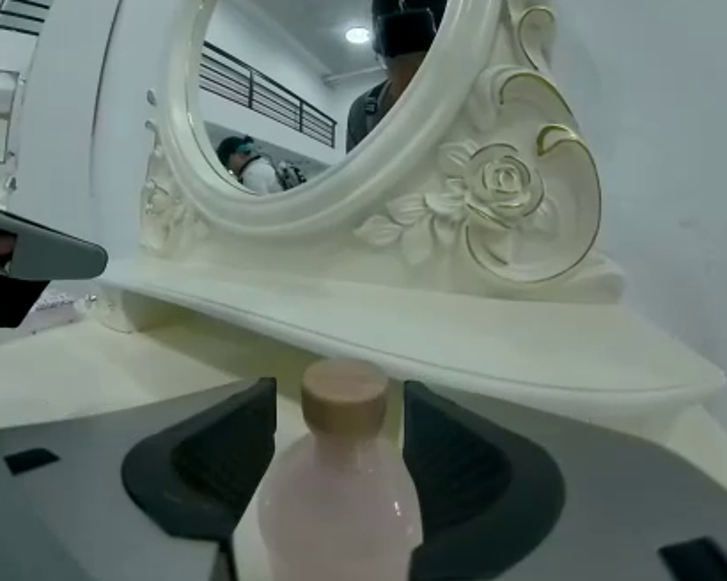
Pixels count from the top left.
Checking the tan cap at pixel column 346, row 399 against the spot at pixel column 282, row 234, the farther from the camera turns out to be the spot at pixel column 282, row 234.
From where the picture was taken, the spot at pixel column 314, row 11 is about 2.733 metres away.
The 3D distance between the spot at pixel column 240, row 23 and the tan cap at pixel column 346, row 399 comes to 5.086 metres.
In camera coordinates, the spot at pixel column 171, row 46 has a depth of 0.285 metres.
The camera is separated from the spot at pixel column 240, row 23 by 2.586 metres.
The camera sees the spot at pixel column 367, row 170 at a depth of 0.224 metres.
